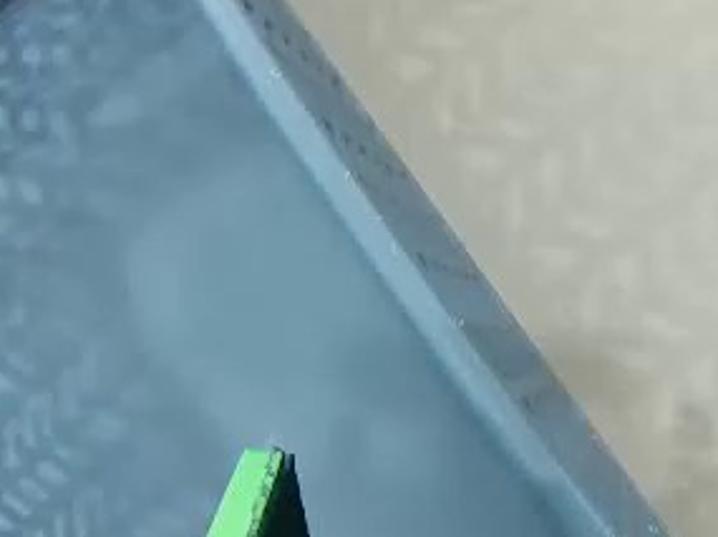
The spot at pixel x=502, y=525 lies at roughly 24.4 cm from the camera.
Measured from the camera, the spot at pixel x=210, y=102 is 27.6 cm away.
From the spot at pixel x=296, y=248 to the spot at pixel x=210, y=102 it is 5.3 cm.
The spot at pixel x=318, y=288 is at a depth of 26.3 cm.
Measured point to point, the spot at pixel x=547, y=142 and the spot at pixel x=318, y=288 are 7.7 cm apart.
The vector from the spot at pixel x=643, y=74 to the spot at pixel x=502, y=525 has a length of 13.1 cm.
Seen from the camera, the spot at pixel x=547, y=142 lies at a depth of 24.7 cm.
